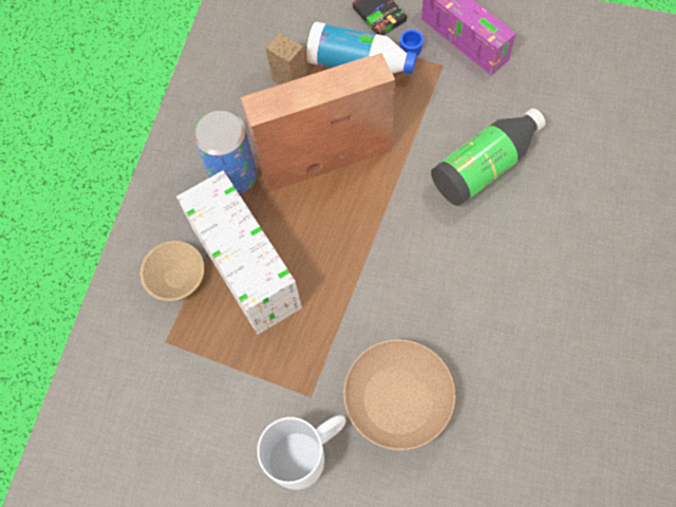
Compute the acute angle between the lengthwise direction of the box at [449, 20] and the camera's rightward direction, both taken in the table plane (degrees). around 47 degrees
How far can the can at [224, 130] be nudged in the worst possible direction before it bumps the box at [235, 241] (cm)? around 1.4cm
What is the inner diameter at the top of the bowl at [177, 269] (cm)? around 7.7cm
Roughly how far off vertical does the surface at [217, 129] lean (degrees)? around 90 degrees
